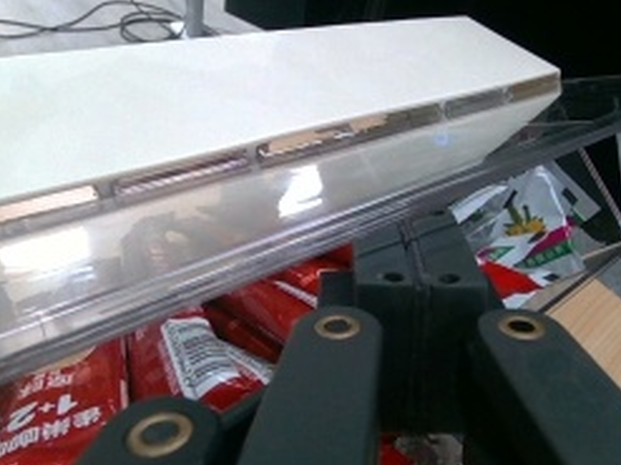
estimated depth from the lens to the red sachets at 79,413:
0.108 meters
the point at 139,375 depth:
0.131 meters
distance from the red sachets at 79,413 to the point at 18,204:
0.054 meters
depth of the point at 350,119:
0.190 meters
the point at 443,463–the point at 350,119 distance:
0.197 meters
